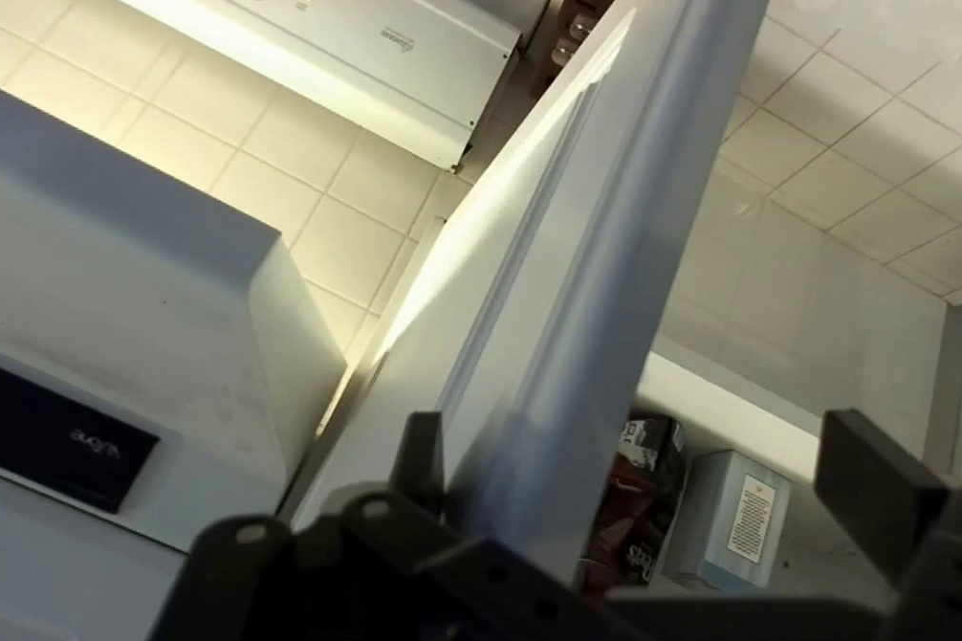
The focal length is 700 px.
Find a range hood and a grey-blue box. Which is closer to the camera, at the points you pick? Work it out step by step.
Range hood: at (170, 277), depth ≈ 31.6 cm
Grey-blue box: at (731, 516), depth ≈ 68.9 cm
Compare the depths: 31.6 < 68.9
Closer: range hood
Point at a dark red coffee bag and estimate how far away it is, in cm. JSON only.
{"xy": [641, 498], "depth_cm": 75.1}
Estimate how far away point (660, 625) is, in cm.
9.1
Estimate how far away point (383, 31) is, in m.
0.790
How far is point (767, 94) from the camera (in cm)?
90.0
